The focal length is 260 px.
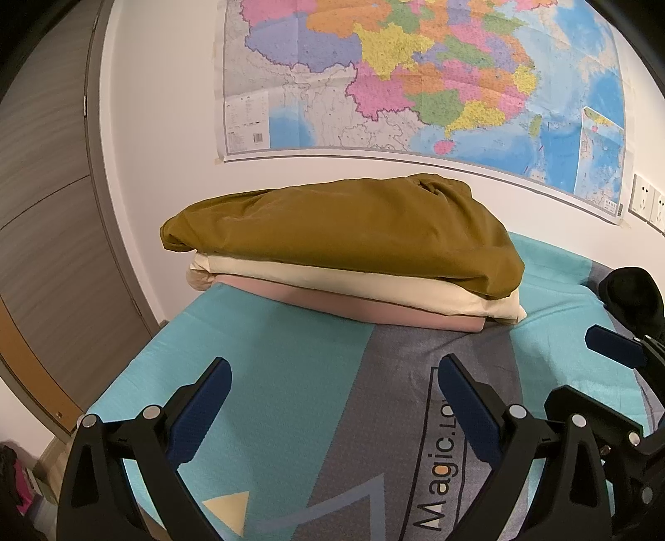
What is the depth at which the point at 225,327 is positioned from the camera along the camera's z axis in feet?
0.853

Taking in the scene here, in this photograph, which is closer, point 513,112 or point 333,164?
point 513,112

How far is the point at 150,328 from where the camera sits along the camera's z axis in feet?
3.655

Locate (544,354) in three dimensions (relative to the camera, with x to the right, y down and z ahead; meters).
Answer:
(0.244, 0.079, 0.214)

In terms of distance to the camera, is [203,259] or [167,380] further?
[203,259]

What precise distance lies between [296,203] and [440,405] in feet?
0.939

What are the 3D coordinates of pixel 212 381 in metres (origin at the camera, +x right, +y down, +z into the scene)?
(-0.044, 0.035, 0.083)

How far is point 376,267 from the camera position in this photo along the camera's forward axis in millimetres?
246

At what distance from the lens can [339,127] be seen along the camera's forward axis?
0.427m

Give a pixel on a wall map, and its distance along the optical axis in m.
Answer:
(416,79), 0.325 m

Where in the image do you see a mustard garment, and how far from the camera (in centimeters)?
(345, 225), 27.0 centimeters

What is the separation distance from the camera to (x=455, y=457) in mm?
143

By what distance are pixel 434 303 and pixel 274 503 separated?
221 mm

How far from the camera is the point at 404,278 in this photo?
0.244 metres

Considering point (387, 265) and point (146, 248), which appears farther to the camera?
point (146, 248)

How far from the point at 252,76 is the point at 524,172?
0.593 meters

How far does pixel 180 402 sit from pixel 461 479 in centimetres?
18.2

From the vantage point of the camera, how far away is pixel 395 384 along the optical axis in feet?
0.663

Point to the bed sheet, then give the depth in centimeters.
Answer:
(270, 375), 21.3 centimeters

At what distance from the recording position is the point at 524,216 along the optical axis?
37.2cm
